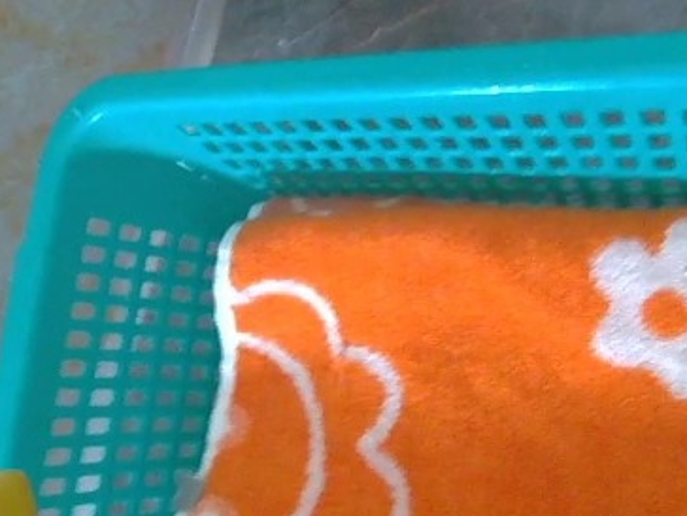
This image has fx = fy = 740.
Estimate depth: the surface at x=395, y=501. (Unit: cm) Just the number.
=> 24.3
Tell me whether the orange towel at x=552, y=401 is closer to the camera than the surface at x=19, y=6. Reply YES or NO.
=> YES
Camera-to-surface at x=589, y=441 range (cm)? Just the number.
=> 21.8
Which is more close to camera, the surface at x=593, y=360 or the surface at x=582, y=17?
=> surface at x=593, y=360
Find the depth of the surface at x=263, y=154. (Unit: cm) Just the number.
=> 27.3
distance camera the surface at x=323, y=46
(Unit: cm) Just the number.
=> 35.3
